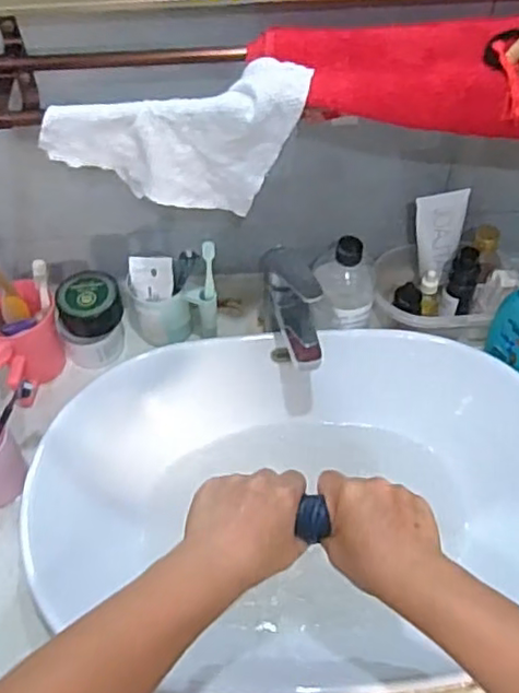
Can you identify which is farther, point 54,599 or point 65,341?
point 65,341

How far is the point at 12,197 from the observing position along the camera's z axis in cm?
79.4

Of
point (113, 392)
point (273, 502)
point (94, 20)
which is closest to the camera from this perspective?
point (273, 502)

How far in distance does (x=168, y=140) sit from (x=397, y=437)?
17.97 inches

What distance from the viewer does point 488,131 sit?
1.877ft

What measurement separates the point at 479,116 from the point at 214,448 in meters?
0.483

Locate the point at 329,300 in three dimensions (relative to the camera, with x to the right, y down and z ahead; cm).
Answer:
(8.6, -5.8, 83.3)

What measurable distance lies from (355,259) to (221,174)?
0.228m

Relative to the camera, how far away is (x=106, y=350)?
87.7 cm

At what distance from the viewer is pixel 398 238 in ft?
2.800

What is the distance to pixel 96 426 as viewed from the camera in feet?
2.484

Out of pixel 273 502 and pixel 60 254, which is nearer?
pixel 273 502

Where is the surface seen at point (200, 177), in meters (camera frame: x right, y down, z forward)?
(-0.056, -0.161, 0.632)

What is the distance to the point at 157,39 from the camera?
680mm

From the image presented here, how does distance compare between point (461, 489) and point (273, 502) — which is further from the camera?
point (461, 489)

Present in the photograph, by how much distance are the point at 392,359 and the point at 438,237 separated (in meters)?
0.157

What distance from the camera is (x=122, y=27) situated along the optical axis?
26.25 inches

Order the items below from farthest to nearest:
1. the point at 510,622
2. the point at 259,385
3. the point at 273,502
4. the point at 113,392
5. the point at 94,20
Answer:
the point at 259,385 > the point at 113,392 > the point at 94,20 > the point at 273,502 > the point at 510,622

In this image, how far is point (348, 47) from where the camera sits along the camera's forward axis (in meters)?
0.583

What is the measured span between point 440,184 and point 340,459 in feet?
1.182

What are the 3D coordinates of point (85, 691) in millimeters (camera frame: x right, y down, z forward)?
(-93, 184, 374)

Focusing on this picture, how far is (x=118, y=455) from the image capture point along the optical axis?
775 mm

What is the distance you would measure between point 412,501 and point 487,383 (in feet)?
0.999
